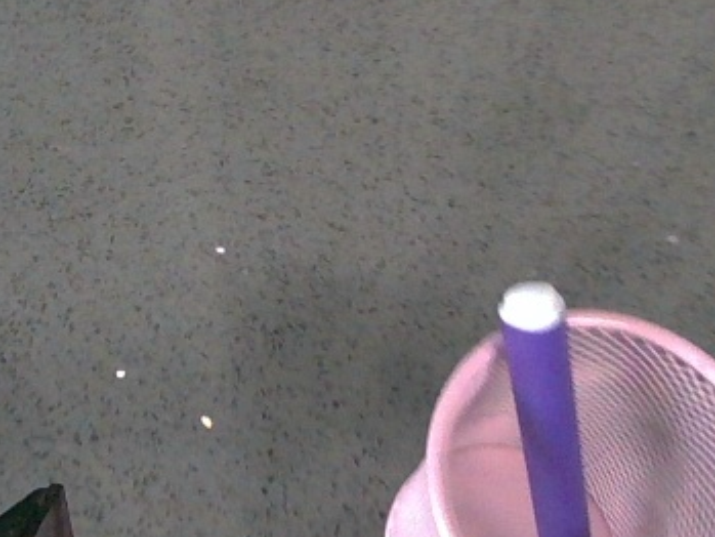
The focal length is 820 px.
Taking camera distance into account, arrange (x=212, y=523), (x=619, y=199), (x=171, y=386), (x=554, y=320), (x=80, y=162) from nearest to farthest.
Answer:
(x=554, y=320), (x=212, y=523), (x=171, y=386), (x=80, y=162), (x=619, y=199)

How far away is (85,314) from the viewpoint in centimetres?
30.5

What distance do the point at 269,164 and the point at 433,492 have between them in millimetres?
205

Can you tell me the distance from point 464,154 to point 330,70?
0.076 meters

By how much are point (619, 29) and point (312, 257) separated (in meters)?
0.216

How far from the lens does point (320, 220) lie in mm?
343

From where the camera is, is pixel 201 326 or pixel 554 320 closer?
pixel 554 320

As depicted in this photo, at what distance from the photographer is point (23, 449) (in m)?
0.272

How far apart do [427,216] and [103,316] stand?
13.9 cm

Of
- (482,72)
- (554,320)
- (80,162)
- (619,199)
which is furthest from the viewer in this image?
(482,72)

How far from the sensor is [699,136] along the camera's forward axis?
1.310ft

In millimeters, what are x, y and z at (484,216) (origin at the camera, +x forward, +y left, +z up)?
(356, -54, 22)

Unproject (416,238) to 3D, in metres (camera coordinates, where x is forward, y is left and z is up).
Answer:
(0.345, -0.024, 0.012)

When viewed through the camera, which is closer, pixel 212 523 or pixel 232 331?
pixel 212 523

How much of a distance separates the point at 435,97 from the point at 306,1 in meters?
0.085

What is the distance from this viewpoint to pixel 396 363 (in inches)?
12.22

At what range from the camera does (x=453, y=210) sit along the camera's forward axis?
14.00 inches

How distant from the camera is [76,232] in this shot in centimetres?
32.5

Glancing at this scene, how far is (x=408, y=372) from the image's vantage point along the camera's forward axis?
30.9 cm

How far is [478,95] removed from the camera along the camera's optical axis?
39.6 cm

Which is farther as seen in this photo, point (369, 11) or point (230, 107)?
point (369, 11)

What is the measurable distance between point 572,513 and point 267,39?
0.273 m

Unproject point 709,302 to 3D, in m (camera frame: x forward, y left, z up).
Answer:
(0.345, -0.146, -0.014)
